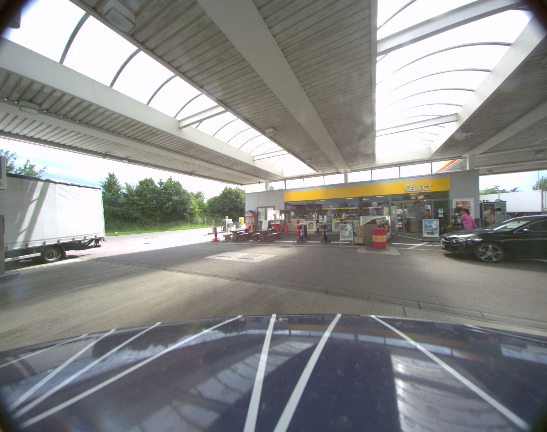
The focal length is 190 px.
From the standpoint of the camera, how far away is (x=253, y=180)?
16.6 metres

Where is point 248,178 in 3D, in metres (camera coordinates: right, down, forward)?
(-2.18, -3.26, 15.95)

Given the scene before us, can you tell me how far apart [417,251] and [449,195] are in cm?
634

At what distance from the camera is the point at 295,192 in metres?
16.9

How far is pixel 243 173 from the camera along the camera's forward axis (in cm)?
1445

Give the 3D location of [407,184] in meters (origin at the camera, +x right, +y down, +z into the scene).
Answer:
(9.00, -2.27, 13.01)

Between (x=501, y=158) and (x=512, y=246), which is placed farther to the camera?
(x=501, y=158)

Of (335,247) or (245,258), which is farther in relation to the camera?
(335,247)

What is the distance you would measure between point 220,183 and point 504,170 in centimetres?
2533

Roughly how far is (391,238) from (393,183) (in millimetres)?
4450

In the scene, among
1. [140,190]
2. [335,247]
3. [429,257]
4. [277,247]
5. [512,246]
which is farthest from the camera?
[140,190]

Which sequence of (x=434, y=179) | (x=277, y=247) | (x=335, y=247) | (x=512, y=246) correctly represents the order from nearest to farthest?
(x=512, y=246)
(x=335, y=247)
(x=277, y=247)
(x=434, y=179)

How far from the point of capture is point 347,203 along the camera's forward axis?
2271 cm

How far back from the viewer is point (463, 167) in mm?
14902

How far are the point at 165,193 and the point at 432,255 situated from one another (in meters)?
33.1

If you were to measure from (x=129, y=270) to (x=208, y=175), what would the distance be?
9.29m

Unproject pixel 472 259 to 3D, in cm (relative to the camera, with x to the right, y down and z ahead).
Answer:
(657, 136, 637)

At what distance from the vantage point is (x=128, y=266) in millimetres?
7620

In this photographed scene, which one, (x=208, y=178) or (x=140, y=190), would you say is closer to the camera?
(x=208, y=178)

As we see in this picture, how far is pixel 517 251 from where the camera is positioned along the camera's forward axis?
5.62 metres

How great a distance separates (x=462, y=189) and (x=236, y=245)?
571 inches

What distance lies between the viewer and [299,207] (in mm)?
21234

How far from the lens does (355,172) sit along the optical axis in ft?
48.9
